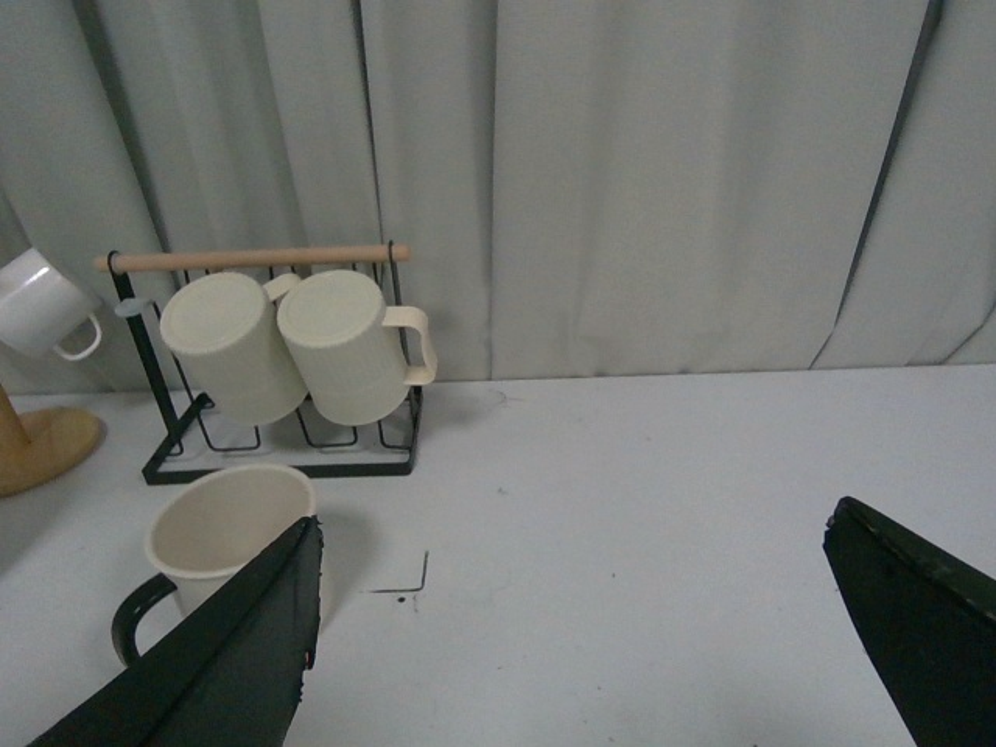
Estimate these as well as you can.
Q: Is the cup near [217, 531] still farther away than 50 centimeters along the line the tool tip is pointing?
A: No
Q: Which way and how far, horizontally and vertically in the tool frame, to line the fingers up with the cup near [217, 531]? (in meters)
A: You'd move 0.191 meters left and 0.214 meters down.
